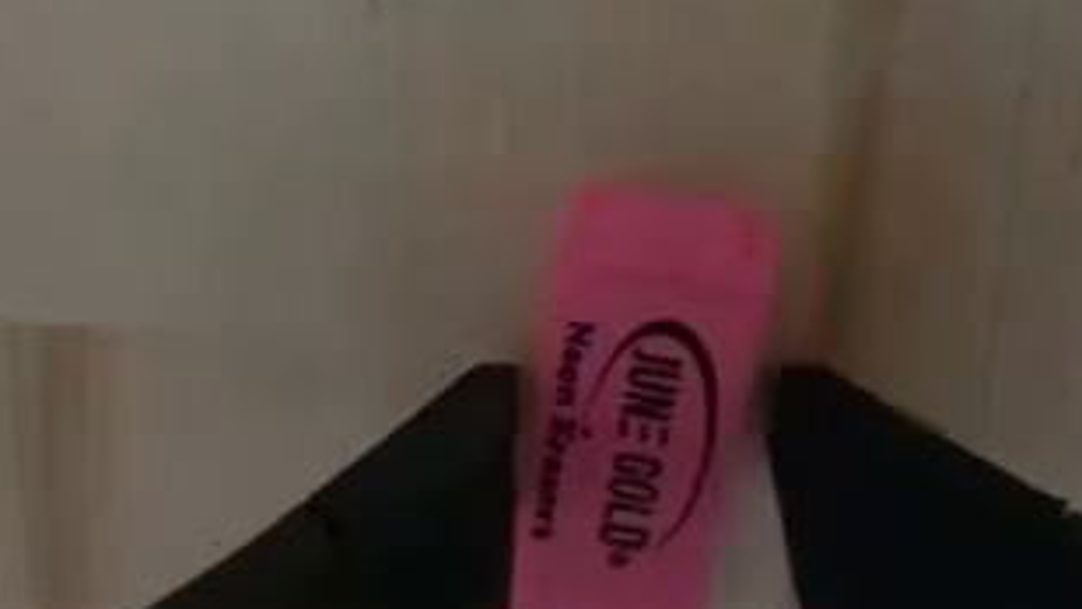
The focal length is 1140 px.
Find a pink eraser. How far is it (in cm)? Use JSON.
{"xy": [663, 288], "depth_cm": 9.8}
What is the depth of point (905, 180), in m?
0.10
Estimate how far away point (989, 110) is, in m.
0.10
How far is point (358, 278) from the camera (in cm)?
10.7
